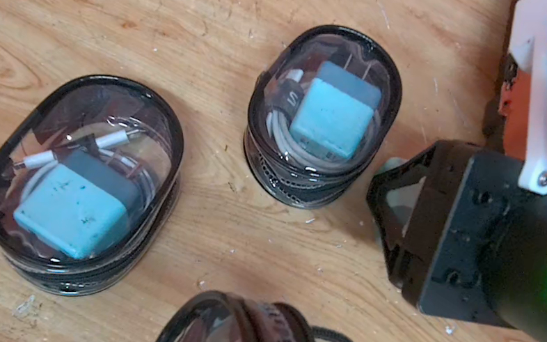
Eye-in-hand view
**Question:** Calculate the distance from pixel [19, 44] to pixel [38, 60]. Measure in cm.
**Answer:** It's about 1.4 cm.

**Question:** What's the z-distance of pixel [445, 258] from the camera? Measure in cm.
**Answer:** That's 18.8 cm.

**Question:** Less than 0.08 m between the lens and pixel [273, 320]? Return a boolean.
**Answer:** false

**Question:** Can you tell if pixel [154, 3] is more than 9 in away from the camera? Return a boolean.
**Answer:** true

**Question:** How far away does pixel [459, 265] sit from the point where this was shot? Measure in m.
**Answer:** Its depth is about 0.191 m.

